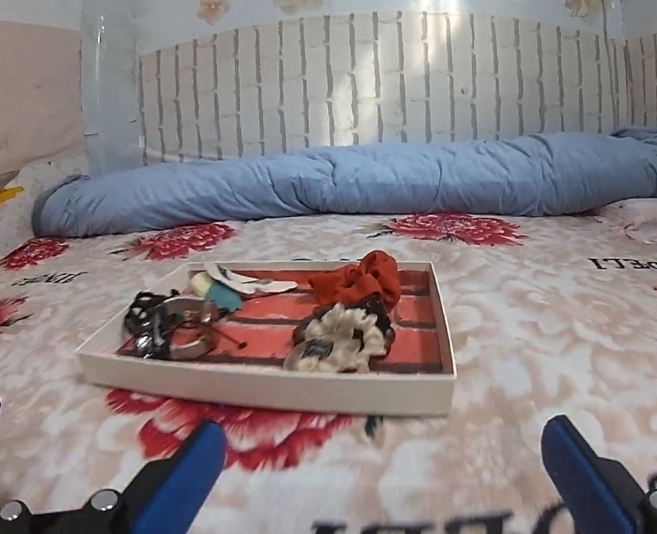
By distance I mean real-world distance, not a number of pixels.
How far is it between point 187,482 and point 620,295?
1.627ft

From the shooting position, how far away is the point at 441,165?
2.806ft

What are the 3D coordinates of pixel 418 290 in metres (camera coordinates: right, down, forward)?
(0.107, 0.028, 0.457)

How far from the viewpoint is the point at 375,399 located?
0.821 ft

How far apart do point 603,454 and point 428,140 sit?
1.184 m

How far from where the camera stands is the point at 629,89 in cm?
99.1

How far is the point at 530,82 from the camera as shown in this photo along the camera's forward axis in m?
1.087

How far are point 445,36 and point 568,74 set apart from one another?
0.454 meters

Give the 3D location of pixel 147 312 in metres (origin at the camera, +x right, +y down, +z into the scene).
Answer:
(-0.178, 0.040, 0.349)

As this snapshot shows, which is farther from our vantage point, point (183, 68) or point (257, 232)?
point (183, 68)

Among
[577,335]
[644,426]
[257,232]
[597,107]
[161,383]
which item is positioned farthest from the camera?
[597,107]

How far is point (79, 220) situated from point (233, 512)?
110.1 centimetres

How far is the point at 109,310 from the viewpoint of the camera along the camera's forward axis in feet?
1.530

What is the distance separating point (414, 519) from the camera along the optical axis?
0.169 meters

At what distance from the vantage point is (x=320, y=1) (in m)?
1.104

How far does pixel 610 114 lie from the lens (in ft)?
3.464

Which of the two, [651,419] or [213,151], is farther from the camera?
[213,151]

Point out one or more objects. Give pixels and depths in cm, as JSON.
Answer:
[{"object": "floral blanket", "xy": [568, 333], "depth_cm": 31.3}]
